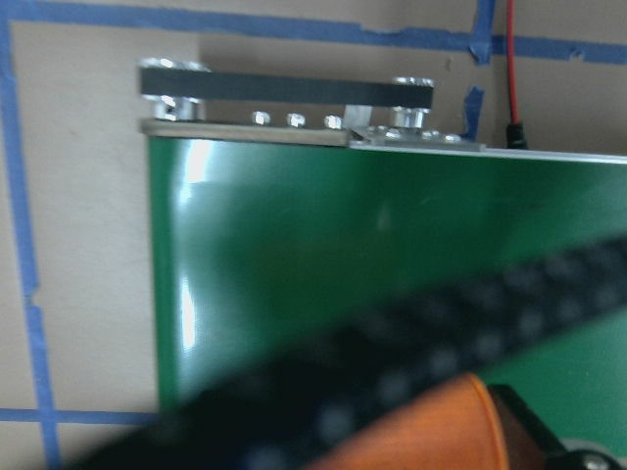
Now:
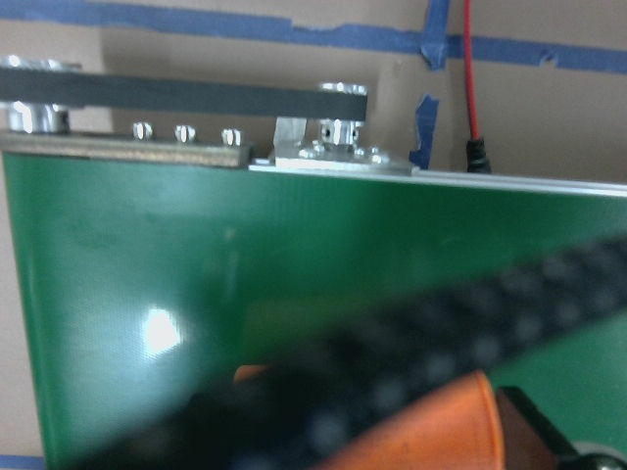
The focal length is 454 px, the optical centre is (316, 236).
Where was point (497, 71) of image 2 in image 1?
[533, 66]
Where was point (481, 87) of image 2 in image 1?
[520, 79]
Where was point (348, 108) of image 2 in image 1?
[418, 97]
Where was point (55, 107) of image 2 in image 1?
[193, 99]
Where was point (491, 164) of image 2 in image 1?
[528, 144]
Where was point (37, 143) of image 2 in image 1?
[183, 128]
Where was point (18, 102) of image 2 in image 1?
[164, 95]
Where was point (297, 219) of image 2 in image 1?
[386, 188]
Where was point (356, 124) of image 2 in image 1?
[424, 111]
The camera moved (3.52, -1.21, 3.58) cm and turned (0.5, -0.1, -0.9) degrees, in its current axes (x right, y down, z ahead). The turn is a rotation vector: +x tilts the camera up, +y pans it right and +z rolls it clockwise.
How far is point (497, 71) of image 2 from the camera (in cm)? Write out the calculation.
In image 1: (533, 66)
Lens distortion: small
Corrected for the turn = (533, 66) rotated by (-0.5, 0.1, 0.9) degrees = (536, 74)
Disparity in x = 536 − 497 = 39 px
Pixels from centre = 536 − 316 = 220 px
Depth = (focal length × move right − pixels from centre × move ahead) / disparity = (454 × 3.52 − 220 × 3.58) / 39 = (1598.08 − 787.6) / 39 = 810.48 / 39 = 20.8 cm
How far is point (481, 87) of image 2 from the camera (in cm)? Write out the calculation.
In image 1: (520, 79)
Lens distortion: small
Corrected for the turn = (520, 79) rotated by (-0.5, 0.1, 0.9) degrees = (523, 87)
Disparity in x = 523 − 481 = 42 px
Pixels from centre = 523 − 316 = 207 px
Depth = (focal length × move right − pixels from centre × move ahead) / disparity = (454 × 3.52 − 207 × 3.58) / 42 = (1598.08 − 741.06) / 42 = 857.02 / 42 = 20.4 cm
